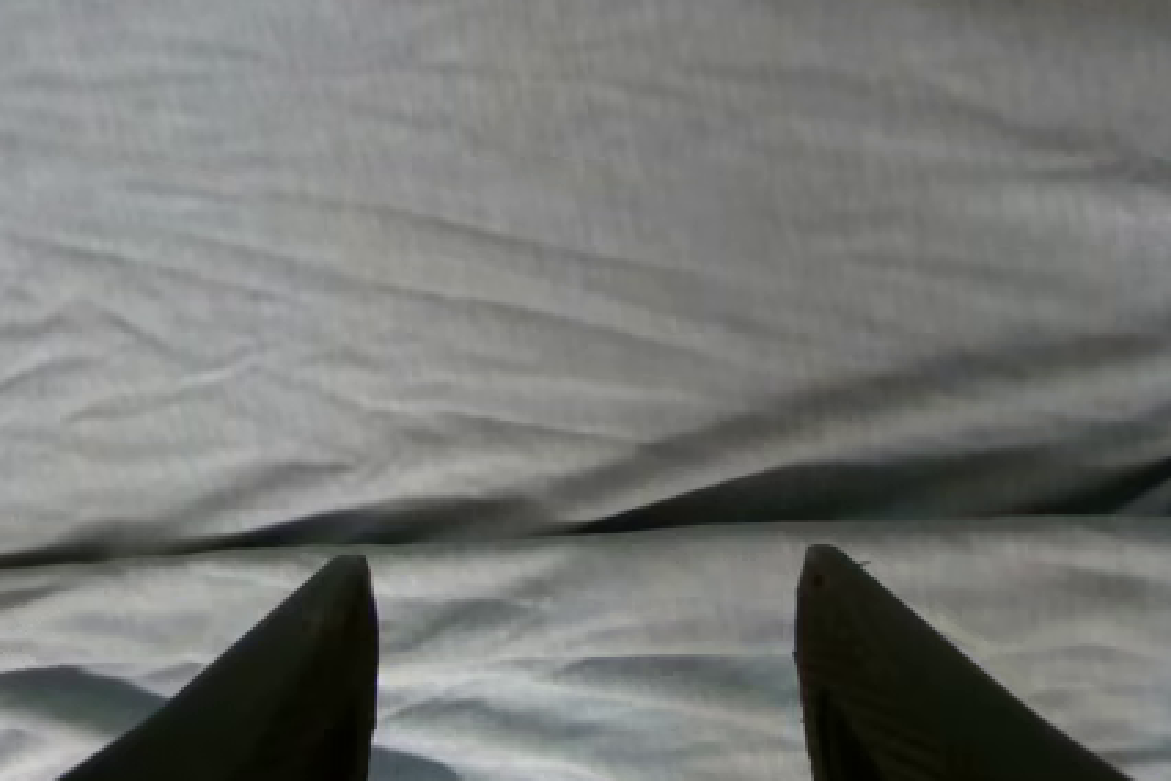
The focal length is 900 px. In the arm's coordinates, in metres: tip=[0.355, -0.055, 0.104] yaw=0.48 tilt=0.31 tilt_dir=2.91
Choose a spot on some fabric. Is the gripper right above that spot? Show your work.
Fabric: pixel (592, 202)
Where the gripper would land: (702, 339)
Gap right in the image ≈ -0.026 m
Gap up in the image ≈ 0.030 m
Image right, in the arm's axes = (cos(yaw), sin(yaw)) = (cos(0.48), sin(0.48)) = (0.887, 0.462)
Image up, in the arm's axes = (-sin(yaw), cos(yaw)) = (-0.462, 0.887)
Move = gap right × image right + gap up × image up = -0.026 × (0.887, 0.462) + 0.030 × (-0.462, 0.887) = (-0.037, 0.015) m
Target = tip + move = (0.355, -0.055) + (-0.037, 0.015) = (0.318, -0.040) m
Length of the move = √((-0.037)² + 0.015²) = 0.040 m
Lined up (within 0.02 m)? 0.040 ≥ 0.02, so no
